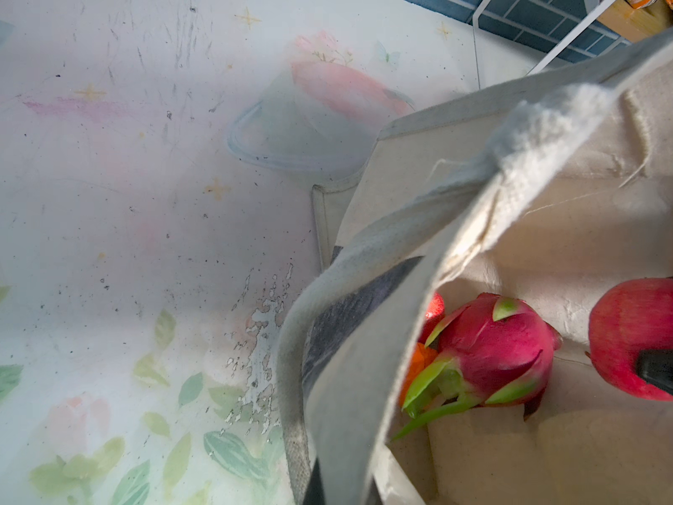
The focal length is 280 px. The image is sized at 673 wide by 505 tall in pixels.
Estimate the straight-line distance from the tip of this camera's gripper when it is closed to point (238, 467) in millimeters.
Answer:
198

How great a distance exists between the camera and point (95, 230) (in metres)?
0.24

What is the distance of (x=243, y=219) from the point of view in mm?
291

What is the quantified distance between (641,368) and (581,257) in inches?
4.45

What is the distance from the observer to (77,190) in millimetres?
248

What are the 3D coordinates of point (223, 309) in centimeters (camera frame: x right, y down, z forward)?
(-10.4, 5.0, 26.1)

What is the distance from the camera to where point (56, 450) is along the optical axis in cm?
19.7

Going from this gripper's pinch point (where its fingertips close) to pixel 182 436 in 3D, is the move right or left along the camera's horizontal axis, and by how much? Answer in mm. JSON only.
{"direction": "left", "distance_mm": 126}

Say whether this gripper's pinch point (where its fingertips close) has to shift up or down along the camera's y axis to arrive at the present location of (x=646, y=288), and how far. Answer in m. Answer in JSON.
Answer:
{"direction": "up", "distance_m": 0.039}

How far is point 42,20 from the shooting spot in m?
0.28

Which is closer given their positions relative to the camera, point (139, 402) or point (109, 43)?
point (139, 402)

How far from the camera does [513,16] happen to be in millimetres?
550

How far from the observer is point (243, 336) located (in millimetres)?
261

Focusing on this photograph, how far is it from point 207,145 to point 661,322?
1.176 ft

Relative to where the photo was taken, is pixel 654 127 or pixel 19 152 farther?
pixel 19 152

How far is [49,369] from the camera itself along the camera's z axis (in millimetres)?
209

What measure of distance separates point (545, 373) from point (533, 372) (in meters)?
0.01

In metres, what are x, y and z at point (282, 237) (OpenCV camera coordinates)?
(-0.057, -0.014, 0.300)

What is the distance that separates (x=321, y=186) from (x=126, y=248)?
7.74 inches

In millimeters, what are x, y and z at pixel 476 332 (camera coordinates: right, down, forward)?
(107, 57, 210)

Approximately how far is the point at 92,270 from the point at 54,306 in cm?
3.4

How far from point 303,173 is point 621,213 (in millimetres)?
277

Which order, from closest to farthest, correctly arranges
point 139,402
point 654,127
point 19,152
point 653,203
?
point 654,127 < point 653,203 < point 139,402 < point 19,152

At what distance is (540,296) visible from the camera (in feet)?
0.80

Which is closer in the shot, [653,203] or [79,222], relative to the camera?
[653,203]

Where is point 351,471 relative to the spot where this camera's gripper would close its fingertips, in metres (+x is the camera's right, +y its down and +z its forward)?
(0.003, -0.011, -0.032)

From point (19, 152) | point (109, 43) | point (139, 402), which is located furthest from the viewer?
point (109, 43)
